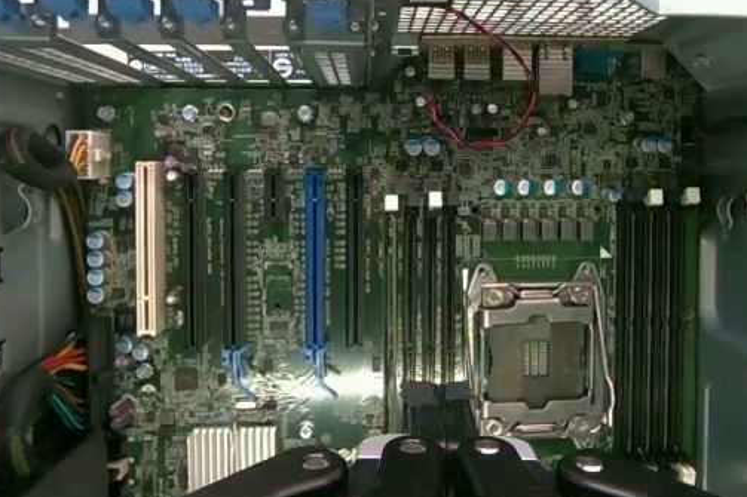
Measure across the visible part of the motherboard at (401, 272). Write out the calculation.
True size ≈ 31.1 cm
Edge pixels: (92, 305), (684, 242)
Size in pixels = sqrt((684 - 92)^2 + (305 - 242)^2) = 595 px
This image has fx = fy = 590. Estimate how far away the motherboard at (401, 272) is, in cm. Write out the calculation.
Distance from the camera = focal length * true size / size in pixels = 590 * 31.1 / 595 = 30.8 cm
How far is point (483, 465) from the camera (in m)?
0.09
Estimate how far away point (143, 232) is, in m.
0.28
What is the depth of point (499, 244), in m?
0.31
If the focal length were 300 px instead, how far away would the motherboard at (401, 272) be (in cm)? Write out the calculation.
Distance from the camera = focal length * true size / size in pixels = 300 * 31.1 / 595 = 15.7 cm
